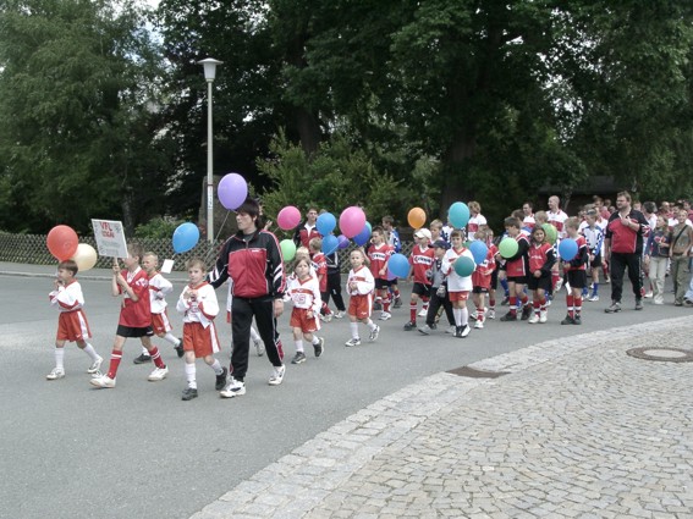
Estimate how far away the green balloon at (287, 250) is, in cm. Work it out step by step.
Edges: (288, 238), (288, 261)
Physical size ≈ 35.3 cm
Size in pixels = 261 − 238 = 23 px
Focal length ≈ 730 px
Depth = focal length × physical size ÷ size in pixels = 730 × 35.3 ÷ 23 = 1120.4 cm
